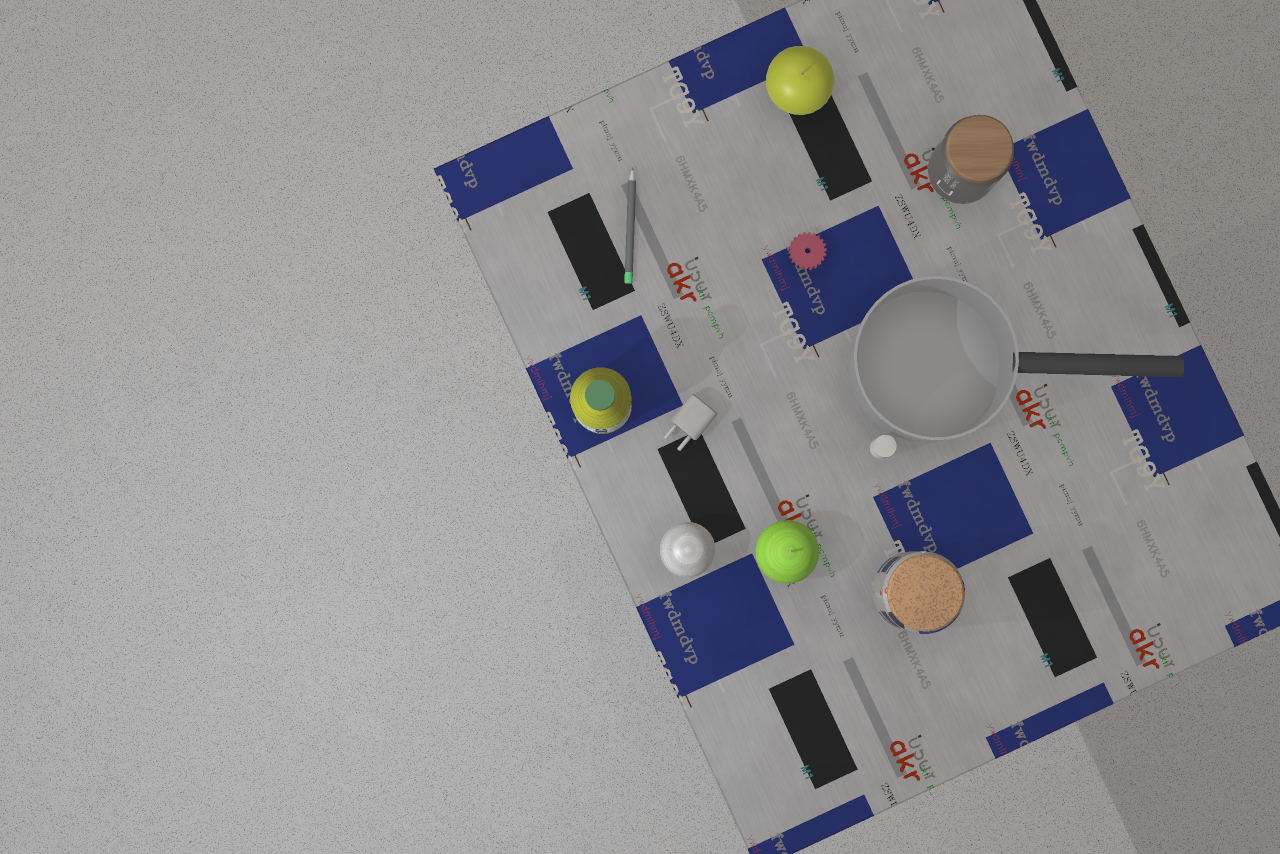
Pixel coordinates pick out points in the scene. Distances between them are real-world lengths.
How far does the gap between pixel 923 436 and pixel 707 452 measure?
0.240 meters

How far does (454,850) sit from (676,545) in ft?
2.929

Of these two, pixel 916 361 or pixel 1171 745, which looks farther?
pixel 1171 745

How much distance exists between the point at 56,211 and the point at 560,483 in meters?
0.791

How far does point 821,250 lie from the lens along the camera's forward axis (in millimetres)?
2433

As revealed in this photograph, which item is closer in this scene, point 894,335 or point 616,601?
point 894,335

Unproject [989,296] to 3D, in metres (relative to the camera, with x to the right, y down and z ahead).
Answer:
(0.361, -0.135, 2.346)

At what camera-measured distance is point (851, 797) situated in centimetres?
241.3

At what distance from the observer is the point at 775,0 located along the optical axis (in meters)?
3.149

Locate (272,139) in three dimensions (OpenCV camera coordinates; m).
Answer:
(-0.508, -0.397, 3.140)

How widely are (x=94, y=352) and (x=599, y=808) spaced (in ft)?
3.059

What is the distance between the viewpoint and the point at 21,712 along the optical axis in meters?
3.098

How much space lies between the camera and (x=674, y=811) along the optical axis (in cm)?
308.8

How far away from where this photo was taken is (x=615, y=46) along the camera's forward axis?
123.86 inches

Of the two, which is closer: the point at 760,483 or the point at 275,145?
the point at 760,483

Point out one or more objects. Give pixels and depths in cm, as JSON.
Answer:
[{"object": "bottle", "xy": [601, 400], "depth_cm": 228.6}, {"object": "ball", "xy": [687, 549], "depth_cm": 236.9}]

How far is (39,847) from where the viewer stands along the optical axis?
3.088 metres

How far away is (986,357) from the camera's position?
7.986 ft
